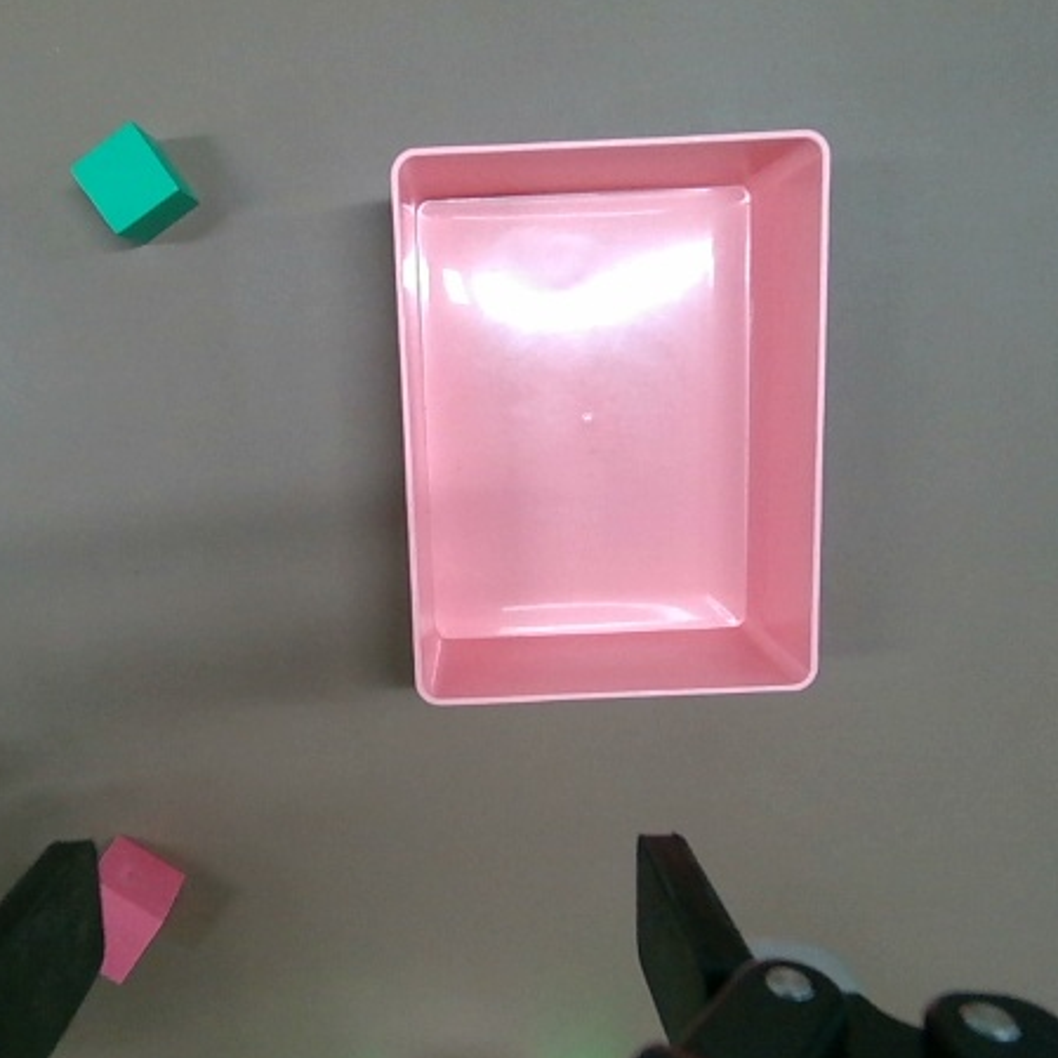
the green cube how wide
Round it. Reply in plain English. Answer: I'd put it at 5 cm.
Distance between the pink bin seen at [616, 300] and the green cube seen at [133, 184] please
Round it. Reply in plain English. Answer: Around 31 cm.
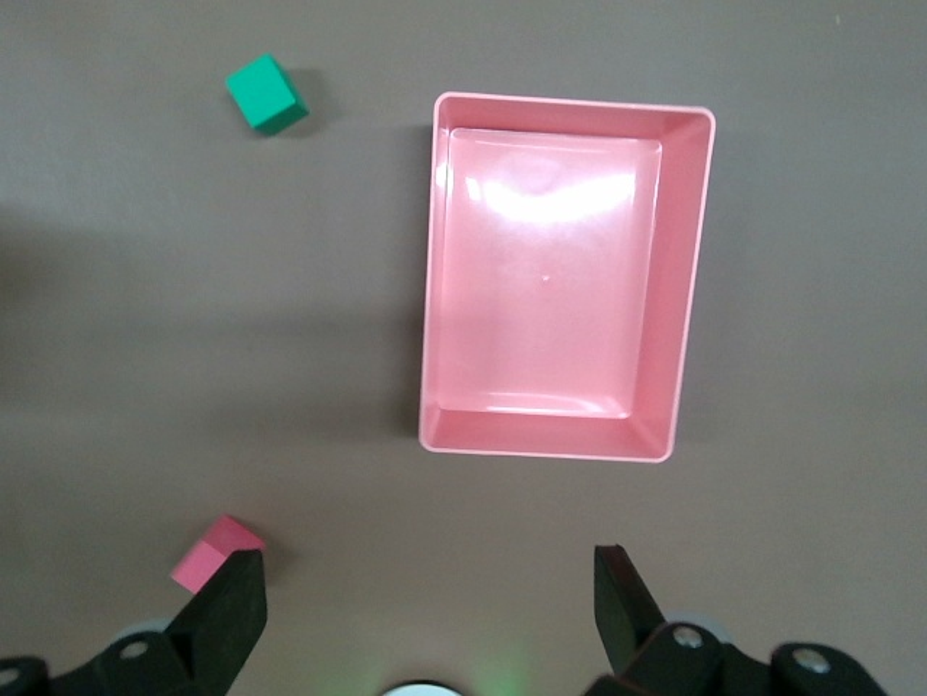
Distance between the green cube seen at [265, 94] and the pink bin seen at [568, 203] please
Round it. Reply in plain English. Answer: Around 31 cm.
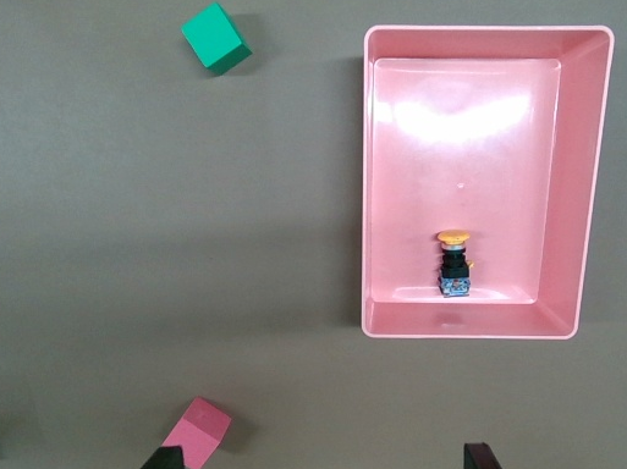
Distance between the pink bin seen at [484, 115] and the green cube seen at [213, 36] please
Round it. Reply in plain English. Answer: Around 32 cm.
